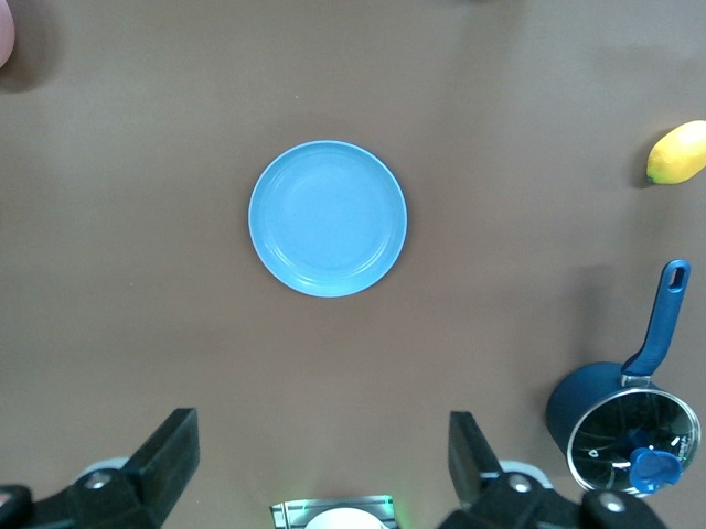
true distance the surface at (55,401) to the blue plate near (329,217): 49.9 centimeters
the blue plate near (329,217) camera range: 55.4 centimeters
the surface at (521,356) depth beyond the surface at (410,120): 8.8 centimeters
the surface at (150,291) camera depth: 58.6 centimeters
camera depth of the surface at (163,235): 56.5 centimeters
the surface at (170,160) depth (from camera): 53.9 centimeters
the surface at (55,401) z distance from camera: 63.2 centimeters
